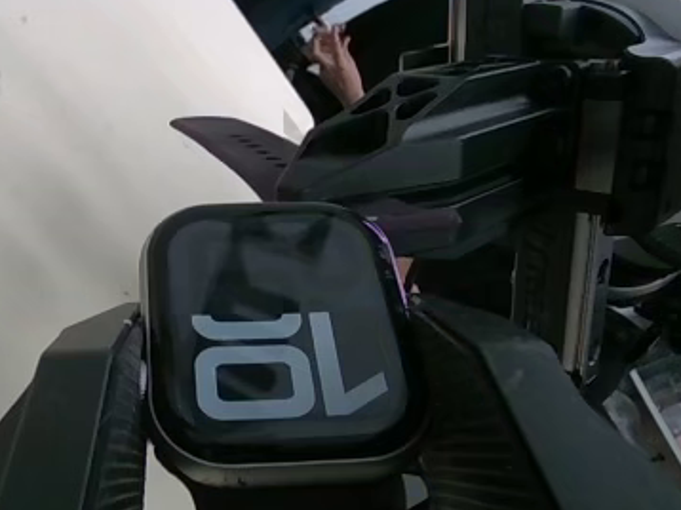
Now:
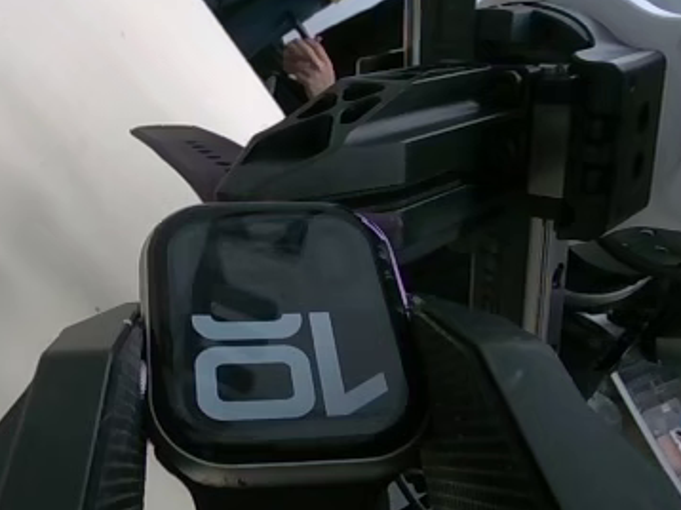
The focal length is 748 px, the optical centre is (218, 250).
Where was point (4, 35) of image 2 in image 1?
[33, 22]
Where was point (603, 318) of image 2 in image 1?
[631, 311]
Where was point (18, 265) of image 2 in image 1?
[48, 250]
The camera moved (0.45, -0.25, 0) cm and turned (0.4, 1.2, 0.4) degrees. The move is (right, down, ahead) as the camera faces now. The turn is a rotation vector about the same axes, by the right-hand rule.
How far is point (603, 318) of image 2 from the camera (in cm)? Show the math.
In image 1: (631, 311)
Lens distortion: small
With the camera's turn undone = (631, 311) rotated by (-0.4, -1.2, -0.4) degrees = (611, 313)
Parallax in x = 611 - 603 = 8 px, too small to triangulate
Depth by eye ~ 33.1 cm
